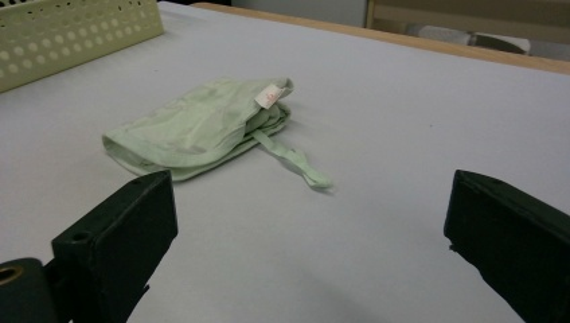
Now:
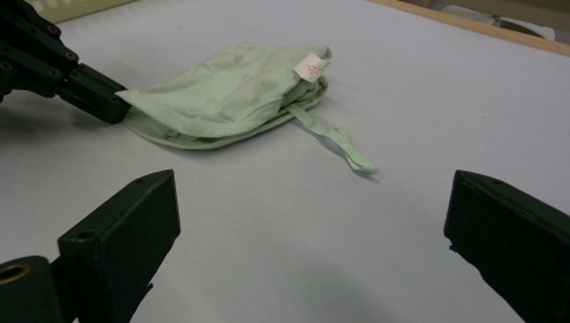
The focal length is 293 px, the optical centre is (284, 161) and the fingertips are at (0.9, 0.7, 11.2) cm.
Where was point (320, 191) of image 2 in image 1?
[278, 208]
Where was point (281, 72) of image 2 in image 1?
[245, 101]
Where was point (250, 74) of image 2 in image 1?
[222, 105]
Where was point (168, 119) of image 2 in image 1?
[148, 153]
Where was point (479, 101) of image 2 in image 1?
[432, 113]
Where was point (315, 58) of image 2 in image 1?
[273, 88]
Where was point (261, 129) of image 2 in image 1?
[229, 156]
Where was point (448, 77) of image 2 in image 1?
[404, 94]
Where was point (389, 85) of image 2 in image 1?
[350, 106]
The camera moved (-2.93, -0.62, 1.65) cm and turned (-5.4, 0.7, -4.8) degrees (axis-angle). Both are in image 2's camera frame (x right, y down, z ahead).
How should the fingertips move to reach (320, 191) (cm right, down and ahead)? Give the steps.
Match in image 1: (278, 208)
Lens distortion: small
Without the rotation = (278, 208) rotated by (5.4, -0.7, 4.8) degrees = (272, 179)
Disparity in x = 272 - 320 = -48 px
Pixels from centre = 272 - 284 = -12 px
Depth = (focal length × move right - pixels from centre × move ahead) / disparity = (293 × (-2.93) - (-12) × 1.65) / (-48) = (-858.49 - (-19.8)) / (-48) = -838.69 / (-48) = 17.5 cm
Right of the camera = (x - centre x) × depth / focal length = (320 - 284) × 17.5 / 293 = 2.2 cm
Down from the camera = (y - centre y) × depth / focal length = (191 - 161) × 17.5 / 293 = 1.8 cm
Offset = (right, down, depth) - fingertips = (2.2, 1.8, 17.5) - (0.9, 0.7, 11.2) = (1.3, 1.1, 6.3) cm
Would closing now pinch that exact spot? no
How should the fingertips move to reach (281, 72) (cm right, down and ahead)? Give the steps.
Match in image 1: (245, 101)
Lens distortion: small
Without the rotation = (245, 101) rotated by (5.4, -0.7, 4.8) degrees = (247, 68)
Disparity in x = 247 - 281 = -34 px
Pixels from centre = 247 - 284 = -37 px
Depth = (focal length × move right - pixels from centre × move ahead) / disparity = (293 × (-2.93) - (-37) × 1.65) / (-34) = (-858.49 - (-61.05)) / (-34) = -797.44 / (-34) = 23.5 cm
Right of the camera = (x - centre x) × depth / focal length = (281 - 284) × 23.5 / 293 = -0.2 cm
Down from the camera = (y - centre y) × depth / focal length = (72 - 161) × 23.5 / 293 = -7.1 cm
Offset = (right, down, depth) - fingertips = (-0.2, -7.1, 23.5) - (0.9, 0.7, 11.2) = (-1.1, -7.8, 12.3) cm
Would closing now pinch that exact spot? no
